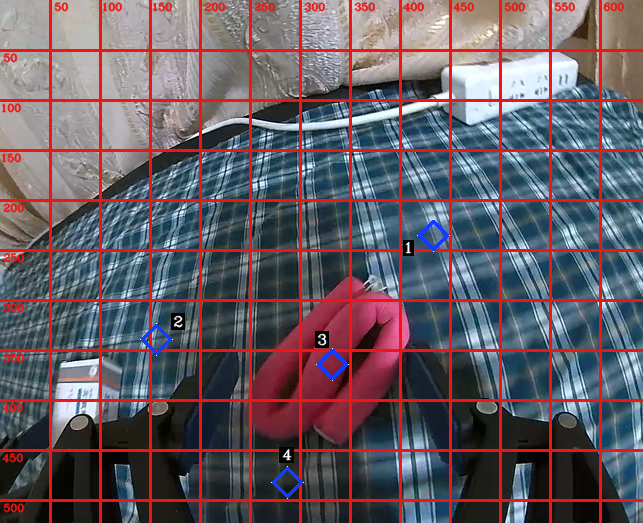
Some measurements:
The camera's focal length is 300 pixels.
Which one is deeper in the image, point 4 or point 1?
Point 1
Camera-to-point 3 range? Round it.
About 11 centimeters
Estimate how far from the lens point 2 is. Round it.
About 17 centimeters
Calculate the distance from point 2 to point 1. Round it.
About 18 centimeters
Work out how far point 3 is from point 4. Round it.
About 6 centimeters
